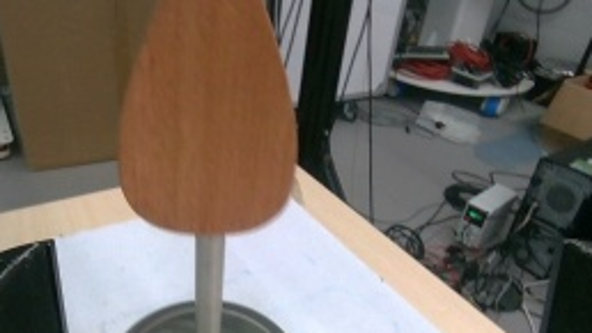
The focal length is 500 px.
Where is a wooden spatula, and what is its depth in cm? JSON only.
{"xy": [209, 118], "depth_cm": 20.1}
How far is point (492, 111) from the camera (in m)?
2.60
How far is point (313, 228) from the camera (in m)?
0.55
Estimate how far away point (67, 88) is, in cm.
171.8
